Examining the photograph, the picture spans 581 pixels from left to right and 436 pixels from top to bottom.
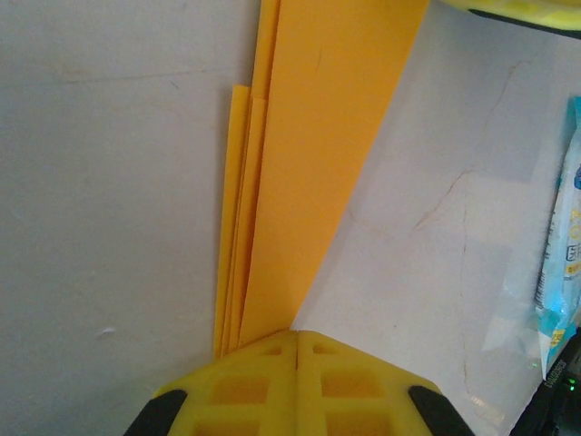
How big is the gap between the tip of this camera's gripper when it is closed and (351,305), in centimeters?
2.5

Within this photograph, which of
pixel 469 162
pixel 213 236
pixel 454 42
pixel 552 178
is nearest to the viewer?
pixel 213 236

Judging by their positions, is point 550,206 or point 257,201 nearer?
point 257,201

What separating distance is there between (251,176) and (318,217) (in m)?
0.023

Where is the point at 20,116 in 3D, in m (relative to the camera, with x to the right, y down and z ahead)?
(-0.039, -0.014, 0.051)

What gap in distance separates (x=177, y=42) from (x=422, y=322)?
0.131 m

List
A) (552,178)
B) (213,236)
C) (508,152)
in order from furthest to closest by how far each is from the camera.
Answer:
(552,178) → (508,152) → (213,236)

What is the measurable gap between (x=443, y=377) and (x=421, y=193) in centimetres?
10.1

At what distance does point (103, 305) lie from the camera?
0.209 ft

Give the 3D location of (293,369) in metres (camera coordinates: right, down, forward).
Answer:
(0.001, 0.030, 0.070)

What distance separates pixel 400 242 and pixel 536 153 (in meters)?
0.120

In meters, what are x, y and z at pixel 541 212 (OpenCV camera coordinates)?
(0.150, -0.003, 0.211)

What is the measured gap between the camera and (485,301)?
0.183 meters

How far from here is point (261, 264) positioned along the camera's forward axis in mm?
82

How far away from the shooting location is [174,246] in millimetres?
70

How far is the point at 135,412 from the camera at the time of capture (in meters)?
0.072

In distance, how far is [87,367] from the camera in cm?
6.4

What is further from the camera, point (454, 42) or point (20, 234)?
point (454, 42)

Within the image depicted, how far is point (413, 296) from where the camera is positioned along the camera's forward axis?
0.439ft

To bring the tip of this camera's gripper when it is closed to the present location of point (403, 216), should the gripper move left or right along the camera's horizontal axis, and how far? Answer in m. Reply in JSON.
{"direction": "right", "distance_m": 0.036}

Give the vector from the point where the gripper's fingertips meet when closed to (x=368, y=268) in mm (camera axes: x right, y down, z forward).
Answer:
(23, -19, 18)

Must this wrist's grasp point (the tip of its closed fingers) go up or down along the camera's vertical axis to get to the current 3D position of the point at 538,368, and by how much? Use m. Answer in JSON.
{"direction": "down", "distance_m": 0.092}

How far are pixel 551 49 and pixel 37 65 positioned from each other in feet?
0.683

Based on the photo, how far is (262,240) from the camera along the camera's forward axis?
8.1 cm

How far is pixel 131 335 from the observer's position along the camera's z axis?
2.67 inches

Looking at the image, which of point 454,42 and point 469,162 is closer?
point 454,42

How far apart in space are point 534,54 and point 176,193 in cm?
17.3
